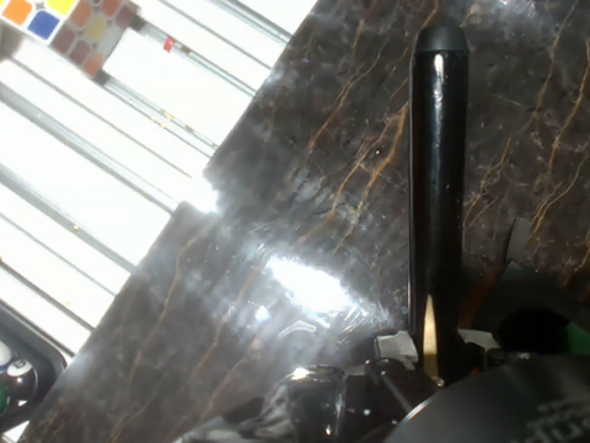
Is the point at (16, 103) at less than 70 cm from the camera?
yes
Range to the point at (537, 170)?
34.1 cm
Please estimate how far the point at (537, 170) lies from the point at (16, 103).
34.6 cm
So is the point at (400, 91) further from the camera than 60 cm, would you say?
no
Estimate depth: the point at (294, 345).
34.7 cm
